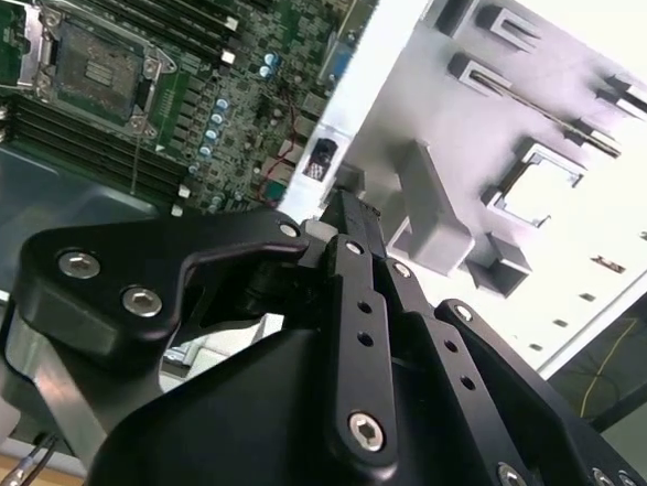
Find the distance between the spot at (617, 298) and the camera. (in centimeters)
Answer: Approx. 44 cm
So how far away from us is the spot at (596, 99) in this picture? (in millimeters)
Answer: Approx. 333 mm
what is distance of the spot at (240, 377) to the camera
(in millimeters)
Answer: Approx. 73 mm
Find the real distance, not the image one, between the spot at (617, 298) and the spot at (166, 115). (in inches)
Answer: Approx. 18 in
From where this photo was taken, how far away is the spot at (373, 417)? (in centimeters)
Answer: Approx. 7 cm
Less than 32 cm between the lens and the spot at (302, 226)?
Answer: Yes
